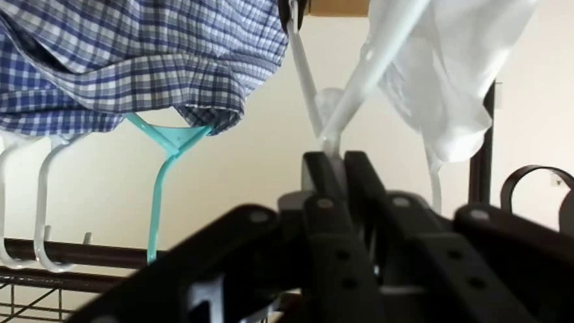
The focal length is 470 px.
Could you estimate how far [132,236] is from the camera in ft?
7.139

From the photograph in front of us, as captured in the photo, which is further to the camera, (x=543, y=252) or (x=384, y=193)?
(x=384, y=193)

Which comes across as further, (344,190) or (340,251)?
(344,190)

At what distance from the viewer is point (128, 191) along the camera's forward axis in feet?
7.108

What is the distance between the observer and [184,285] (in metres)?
0.096

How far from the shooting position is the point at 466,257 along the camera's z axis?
0.333 feet

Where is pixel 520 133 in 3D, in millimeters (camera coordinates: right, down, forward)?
(961, -118, 2039)

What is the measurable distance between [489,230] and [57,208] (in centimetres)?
238.8

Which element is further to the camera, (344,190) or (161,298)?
(344,190)

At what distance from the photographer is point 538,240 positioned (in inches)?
4.55

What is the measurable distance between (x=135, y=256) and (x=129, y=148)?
1883 mm

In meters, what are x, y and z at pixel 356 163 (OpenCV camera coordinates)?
(0.023, 0.001, 0.163)

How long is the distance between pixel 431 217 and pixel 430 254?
0.026 metres

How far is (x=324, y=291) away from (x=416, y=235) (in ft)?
0.111

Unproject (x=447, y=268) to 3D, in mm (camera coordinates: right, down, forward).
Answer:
(32, 21, 98)

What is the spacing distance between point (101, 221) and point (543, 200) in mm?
1940

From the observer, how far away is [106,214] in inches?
85.93

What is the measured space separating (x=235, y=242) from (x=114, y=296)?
0.030 m

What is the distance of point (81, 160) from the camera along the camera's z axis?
2.182 meters

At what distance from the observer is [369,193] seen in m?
0.146

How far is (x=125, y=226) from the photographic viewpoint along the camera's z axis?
2176 millimetres
